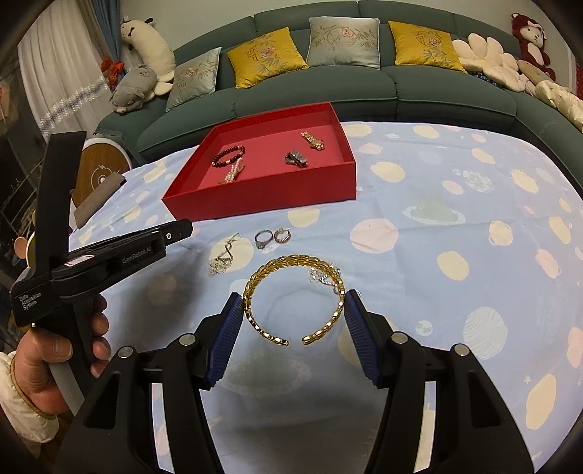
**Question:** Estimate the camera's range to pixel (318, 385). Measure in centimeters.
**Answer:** 13.3 centimeters

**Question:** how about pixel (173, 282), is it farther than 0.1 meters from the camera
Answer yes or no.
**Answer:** yes

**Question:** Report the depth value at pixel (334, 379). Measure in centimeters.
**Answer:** 13.4 centimeters

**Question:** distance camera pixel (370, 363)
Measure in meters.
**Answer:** 0.071 meters

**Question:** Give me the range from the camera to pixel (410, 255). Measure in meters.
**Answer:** 0.185 meters

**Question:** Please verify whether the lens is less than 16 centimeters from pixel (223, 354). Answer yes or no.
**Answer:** yes

